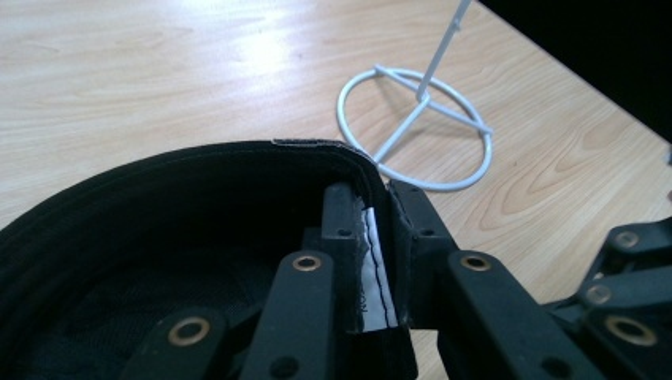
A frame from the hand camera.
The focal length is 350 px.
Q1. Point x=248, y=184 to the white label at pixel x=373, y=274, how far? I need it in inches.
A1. Approximately 2 inches.

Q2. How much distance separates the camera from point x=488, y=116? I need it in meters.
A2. Somewhere near 0.32 meters.

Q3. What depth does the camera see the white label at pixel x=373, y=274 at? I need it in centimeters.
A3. 9 centimeters, roughly.

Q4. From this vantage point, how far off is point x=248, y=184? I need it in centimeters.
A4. That's 12 centimeters.

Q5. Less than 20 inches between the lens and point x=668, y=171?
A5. yes

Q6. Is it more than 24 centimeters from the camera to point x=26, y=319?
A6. no

